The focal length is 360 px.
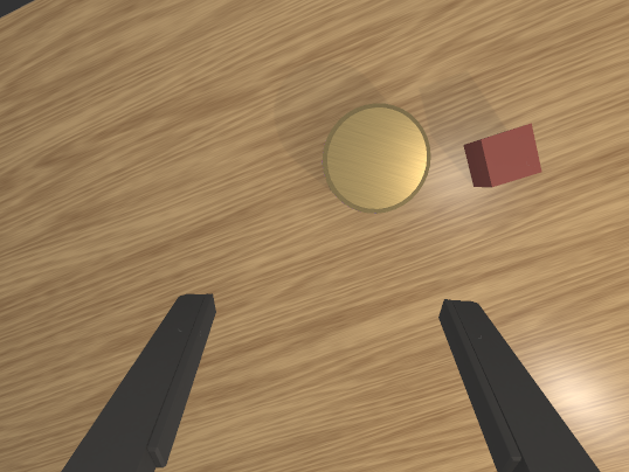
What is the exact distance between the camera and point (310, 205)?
1.069 feet

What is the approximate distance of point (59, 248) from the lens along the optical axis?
34.4 centimetres

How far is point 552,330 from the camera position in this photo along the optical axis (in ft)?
1.084

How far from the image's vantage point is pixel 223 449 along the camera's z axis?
366mm

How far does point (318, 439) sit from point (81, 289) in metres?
0.282

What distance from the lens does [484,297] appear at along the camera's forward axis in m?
0.330

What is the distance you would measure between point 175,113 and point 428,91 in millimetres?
219

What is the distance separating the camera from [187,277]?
13.45 inches

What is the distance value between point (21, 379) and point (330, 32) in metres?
0.457

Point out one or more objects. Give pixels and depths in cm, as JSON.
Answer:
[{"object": "cube", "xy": [503, 157], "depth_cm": 27.6}, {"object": "can", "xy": [377, 158], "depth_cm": 28.3}]

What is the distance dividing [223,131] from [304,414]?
0.284 meters

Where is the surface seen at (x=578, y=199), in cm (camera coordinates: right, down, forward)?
(22.7, -3.1, 31.3)

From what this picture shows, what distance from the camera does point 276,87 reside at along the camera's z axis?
0.313 metres

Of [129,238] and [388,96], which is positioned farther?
[129,238]

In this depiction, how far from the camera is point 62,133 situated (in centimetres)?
32.8

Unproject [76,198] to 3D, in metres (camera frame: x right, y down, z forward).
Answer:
(-0.224, -0.036, 0.336)
